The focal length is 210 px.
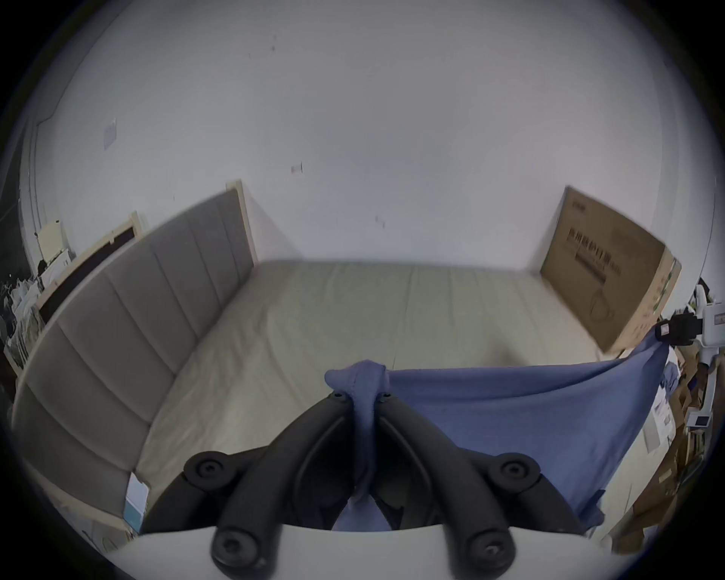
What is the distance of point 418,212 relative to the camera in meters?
0.823

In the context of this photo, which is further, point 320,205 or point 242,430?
point 320,205

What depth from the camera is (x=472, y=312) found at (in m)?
0.666

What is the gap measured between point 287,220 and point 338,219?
226mm

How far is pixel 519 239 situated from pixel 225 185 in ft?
4.582

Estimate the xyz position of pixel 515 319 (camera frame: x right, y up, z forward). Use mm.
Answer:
(542, -100, 633)

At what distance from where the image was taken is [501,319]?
637 millimetres

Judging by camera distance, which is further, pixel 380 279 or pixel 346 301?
pixel 380 279

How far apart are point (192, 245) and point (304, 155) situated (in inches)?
20.52

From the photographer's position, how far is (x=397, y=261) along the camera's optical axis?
3.075ft

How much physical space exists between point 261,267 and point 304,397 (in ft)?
2.209

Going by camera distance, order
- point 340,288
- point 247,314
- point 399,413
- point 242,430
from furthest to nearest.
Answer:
point 340,288, point 247,314, point 242,430, point 399,413

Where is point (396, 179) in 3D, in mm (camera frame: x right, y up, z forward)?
(130, 429, 753)

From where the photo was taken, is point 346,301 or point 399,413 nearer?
point 399,413

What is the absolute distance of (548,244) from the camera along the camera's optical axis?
84.0 cm

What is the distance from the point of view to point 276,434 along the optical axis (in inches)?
13.87

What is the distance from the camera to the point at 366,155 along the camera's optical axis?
0.701m

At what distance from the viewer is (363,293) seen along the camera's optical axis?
74.5 centimetres

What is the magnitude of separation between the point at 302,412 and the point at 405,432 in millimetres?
420

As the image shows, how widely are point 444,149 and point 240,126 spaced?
817 mm

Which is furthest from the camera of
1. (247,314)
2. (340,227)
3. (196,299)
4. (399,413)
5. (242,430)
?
(340,227)

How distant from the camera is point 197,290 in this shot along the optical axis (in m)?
0.546

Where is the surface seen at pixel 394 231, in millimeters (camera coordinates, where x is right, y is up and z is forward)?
(131, 250, 877)
